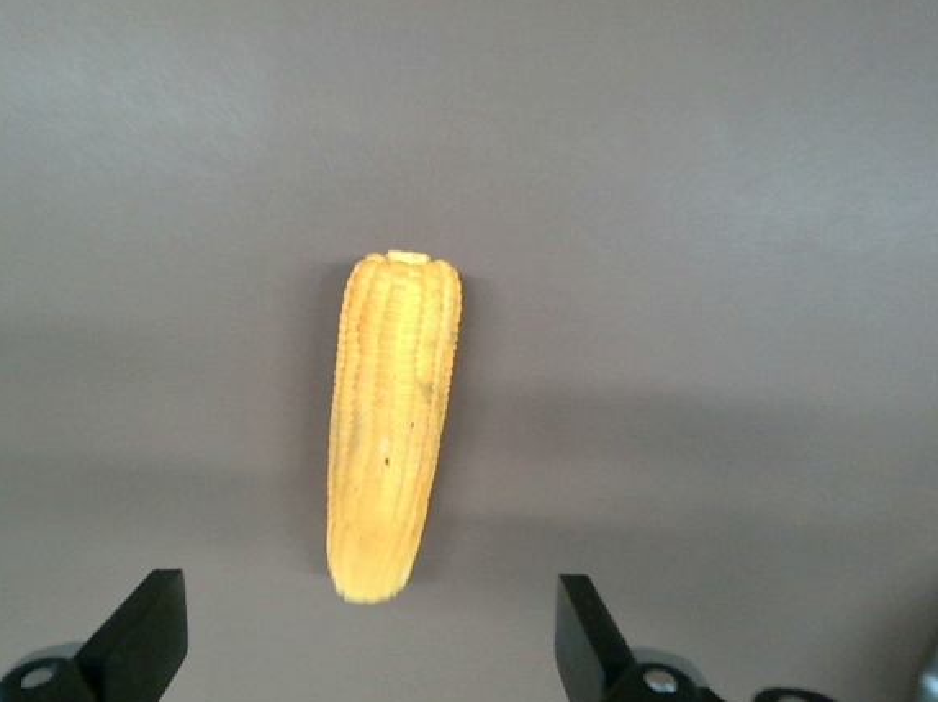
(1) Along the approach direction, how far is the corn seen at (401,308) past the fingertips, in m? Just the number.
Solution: 0.10
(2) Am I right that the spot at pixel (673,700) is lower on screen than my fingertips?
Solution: yes
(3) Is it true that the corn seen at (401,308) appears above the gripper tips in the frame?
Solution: yes
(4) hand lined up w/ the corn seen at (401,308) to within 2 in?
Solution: no
